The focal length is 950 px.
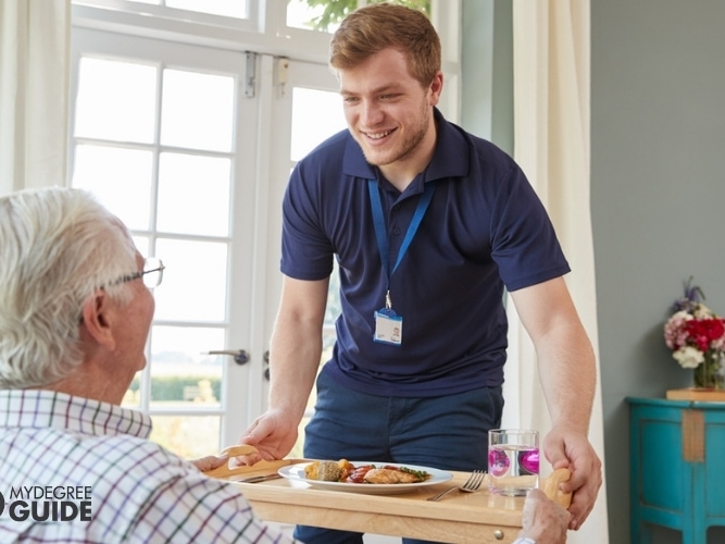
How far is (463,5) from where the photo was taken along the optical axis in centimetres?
394

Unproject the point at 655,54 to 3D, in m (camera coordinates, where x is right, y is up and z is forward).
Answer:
(1.32, 0.97, 4.26)

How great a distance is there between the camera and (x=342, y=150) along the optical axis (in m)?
2.22

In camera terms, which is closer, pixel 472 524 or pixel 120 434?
pixel 120 434

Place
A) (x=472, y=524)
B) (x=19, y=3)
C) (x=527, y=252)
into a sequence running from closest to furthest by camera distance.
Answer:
1. (x=472, y=524)
2. (x=527, y=252)
3. (x=19, y=3)

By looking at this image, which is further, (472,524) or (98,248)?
(472,524)

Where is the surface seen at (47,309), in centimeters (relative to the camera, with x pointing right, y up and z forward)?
(-37, -4, 110)

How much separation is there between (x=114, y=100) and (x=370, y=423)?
184cm

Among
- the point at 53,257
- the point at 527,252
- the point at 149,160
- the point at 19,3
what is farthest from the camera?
the point at 149,160

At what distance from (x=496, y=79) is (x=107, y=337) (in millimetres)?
2862

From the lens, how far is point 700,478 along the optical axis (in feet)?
11.8

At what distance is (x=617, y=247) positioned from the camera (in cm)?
411

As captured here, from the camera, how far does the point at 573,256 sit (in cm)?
369

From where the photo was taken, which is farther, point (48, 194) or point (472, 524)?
point (472, 524)

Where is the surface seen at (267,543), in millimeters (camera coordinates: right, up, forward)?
(-105, -302, 1060)

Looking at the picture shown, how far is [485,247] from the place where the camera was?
208 cm

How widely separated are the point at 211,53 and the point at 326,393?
5.90 ft

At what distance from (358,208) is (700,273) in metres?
2.59

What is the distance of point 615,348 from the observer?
4.05 meters

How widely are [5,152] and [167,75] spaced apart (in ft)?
2.67

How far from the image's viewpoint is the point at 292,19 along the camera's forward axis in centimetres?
371

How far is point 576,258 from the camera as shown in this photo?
3699 millimetres

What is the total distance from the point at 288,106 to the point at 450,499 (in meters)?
2.45
